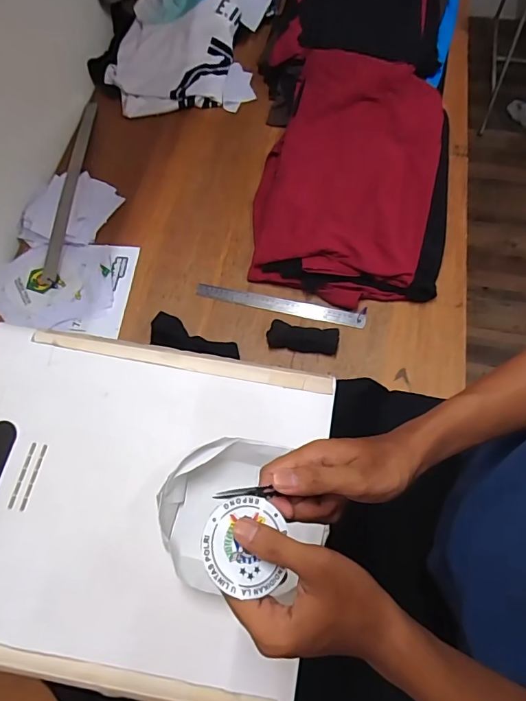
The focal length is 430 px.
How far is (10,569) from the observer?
0.516m

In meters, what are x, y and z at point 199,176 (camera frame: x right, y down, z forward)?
(-0.138, -0.381, 0.965)

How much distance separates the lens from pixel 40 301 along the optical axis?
33.50 inches

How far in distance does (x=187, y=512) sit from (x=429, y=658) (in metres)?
0.316

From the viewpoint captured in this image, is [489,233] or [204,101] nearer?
[204,101]

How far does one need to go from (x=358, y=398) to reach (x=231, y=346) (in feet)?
0.817

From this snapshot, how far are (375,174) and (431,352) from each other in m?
0.379

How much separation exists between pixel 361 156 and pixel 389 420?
1.762 ft

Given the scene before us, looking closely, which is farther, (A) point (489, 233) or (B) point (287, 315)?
(A) point (489, 233)

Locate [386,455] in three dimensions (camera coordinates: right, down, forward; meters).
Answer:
(0.097, 0.083, 0.336)

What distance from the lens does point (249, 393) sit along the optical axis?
58.6 cm

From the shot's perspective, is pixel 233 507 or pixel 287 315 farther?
pixel 287 315

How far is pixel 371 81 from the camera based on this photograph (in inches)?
35.45

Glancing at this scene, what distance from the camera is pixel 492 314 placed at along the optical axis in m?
1.652

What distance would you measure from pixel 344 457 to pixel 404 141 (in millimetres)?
801

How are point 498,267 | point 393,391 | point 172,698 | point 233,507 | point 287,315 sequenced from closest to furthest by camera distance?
point 233,507 < point 172,698 < point 393,391 < point 287,315 < point 498,267

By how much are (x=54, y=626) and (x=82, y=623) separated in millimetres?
30

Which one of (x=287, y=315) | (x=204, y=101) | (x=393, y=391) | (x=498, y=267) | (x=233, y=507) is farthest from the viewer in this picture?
(x=498, y=267)

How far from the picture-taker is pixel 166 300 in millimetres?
846

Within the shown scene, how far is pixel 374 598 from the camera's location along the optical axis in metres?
0.292

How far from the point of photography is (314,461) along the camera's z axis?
33.8 cm

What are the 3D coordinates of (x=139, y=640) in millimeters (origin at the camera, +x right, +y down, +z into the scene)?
(-139, 328, 489)

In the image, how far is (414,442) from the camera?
351 millimetres
